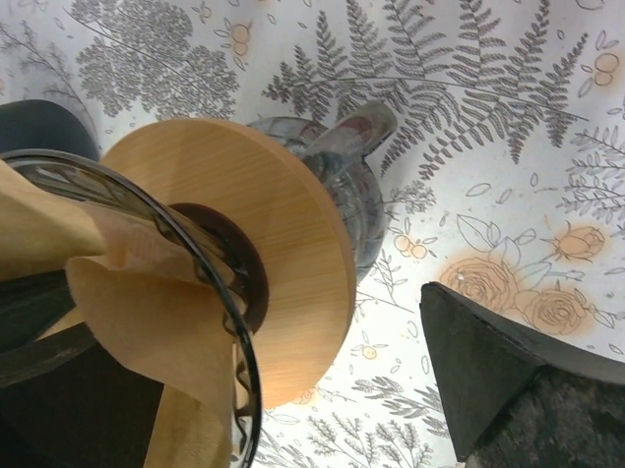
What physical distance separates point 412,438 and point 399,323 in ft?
0.27

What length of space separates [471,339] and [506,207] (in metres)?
0.14

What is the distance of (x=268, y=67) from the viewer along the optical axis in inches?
9.44

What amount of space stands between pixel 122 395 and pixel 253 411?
1.25 inches

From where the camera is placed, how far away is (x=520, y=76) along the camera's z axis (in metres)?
0.20

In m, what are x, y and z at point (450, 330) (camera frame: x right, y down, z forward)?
(0.039, 0.027, 0.120)

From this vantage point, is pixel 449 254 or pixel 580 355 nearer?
pixel 580 355

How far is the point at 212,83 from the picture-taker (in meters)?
0.25

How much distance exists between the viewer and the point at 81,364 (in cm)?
8.2

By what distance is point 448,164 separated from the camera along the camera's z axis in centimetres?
22.4

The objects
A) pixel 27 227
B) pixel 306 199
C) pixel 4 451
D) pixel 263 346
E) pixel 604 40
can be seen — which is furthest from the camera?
pixel 604 40

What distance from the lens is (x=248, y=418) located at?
0.10 meters

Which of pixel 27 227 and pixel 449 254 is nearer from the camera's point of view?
pixel 27 227

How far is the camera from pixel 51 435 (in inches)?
2.85

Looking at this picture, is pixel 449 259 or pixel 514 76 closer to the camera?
pixel 514 76

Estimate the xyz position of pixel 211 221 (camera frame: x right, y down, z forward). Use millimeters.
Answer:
(-36, -4, 150)

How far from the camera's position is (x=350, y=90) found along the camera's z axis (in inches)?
9.02

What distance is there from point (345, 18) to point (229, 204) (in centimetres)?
13.2

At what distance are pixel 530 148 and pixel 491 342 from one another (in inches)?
5.88

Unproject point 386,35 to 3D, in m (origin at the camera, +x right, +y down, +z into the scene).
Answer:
(0.037, -0.100, 0.216)

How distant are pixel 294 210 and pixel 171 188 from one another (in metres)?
0.05

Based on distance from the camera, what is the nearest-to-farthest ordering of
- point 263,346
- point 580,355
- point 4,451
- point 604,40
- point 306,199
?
point 4,451 < point 580,355 < point 306,199 < point 263,346 < point 604,40

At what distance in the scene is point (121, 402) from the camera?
100 millimetres
